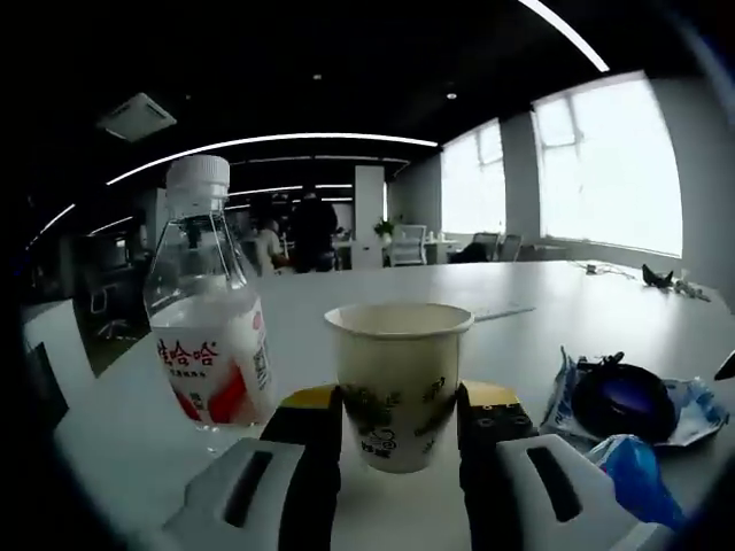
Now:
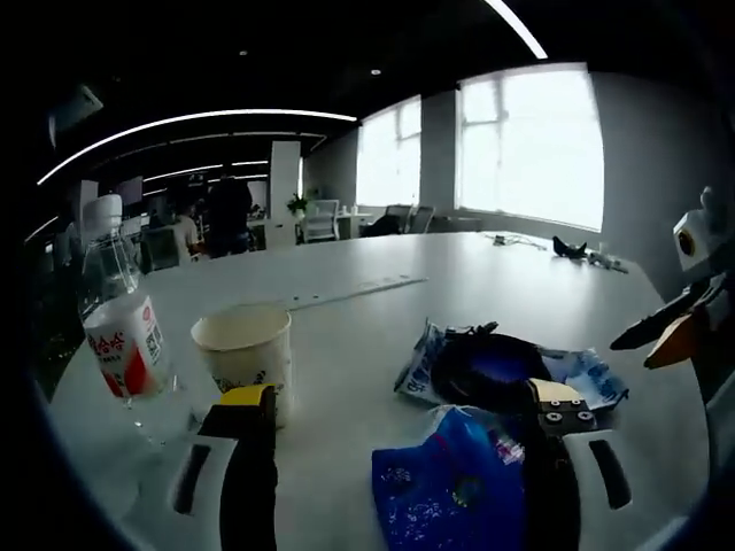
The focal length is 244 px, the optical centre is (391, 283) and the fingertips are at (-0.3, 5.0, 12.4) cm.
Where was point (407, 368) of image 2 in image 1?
[553, 400]
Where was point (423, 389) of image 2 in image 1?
[568, 423]
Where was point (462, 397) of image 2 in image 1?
[610, 428]
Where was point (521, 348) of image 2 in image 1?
[646, 378]
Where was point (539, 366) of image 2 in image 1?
[662, 396]
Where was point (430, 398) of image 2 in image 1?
[576, 432]
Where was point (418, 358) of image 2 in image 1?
[560, 389]
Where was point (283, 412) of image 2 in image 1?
[435, 449]
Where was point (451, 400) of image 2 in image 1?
[598, 431]
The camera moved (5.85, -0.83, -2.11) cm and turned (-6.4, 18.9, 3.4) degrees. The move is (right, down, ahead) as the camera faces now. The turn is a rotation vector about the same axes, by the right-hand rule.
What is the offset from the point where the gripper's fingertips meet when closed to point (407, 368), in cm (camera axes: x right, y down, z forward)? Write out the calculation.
Same point in image 1: (553, 400)
Lens distortion: too large to triangulate
Depth ≈ 19.9 cm
Right of the camera ≈ 1.4 cm
Down from the camera ≈ 7.3 cm
From the fingertips = (right, down, depth) - fingertips = (1.4, 7.3, 19.9) - (-0.3, 5.0, 12.4) = (1.7, 2.3, 7.5) cm
Is that point where the fingertips would close? no
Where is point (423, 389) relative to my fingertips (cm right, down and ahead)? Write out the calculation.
Same point in image 1: (568, 423)
Lens distortion: too large to triangulate
Depth ≈ 18.5 cm
Right of the camera ≈ 2.6 cm
Down from the camera ≈ 8.7 cm
From the fingertips = (right, down, depth) - fingertips = (2.6, 8.7, 18.5) - (-0.3, 5.0, 12.4) = (2.9, 3.7, 6.1) cm
Is that point where the fingertips would close? no
